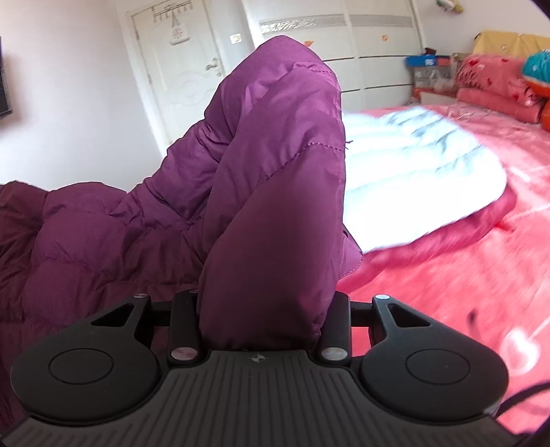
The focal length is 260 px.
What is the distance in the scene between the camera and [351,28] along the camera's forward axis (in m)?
1.55

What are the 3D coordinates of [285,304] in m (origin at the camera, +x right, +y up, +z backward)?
(0.006, -0.024, -0.071)

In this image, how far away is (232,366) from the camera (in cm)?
5.4

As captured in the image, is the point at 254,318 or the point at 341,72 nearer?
the point at 254,318

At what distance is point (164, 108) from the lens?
2203 millimetres

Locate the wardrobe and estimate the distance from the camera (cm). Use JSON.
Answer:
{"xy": [361, 52], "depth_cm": 166.1}

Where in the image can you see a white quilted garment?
[413, 172]

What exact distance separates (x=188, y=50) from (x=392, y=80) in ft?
6.20

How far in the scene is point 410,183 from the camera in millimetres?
335

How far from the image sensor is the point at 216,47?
1.95m

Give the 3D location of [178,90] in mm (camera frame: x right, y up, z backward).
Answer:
(-826, 1273, -2130)

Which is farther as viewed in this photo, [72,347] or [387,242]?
[387,242]

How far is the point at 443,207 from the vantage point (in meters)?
0.29

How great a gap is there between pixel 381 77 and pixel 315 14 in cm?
77.4

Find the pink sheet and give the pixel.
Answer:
(447, 275)

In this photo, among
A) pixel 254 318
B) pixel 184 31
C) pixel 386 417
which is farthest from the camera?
pixel 184 31

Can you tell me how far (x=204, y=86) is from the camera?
2.14 meters

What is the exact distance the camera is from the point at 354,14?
58.25 inches

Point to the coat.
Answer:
(275, 165)

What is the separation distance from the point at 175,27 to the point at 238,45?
0.67 m

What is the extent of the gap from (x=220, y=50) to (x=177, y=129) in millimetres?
893
